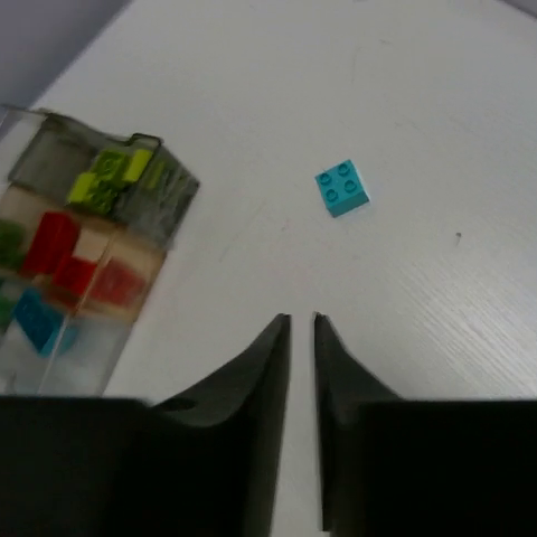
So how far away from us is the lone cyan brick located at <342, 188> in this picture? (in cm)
About 33.6 centimetres.

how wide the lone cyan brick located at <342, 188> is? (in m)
About 0.032 metres, judging by the image.

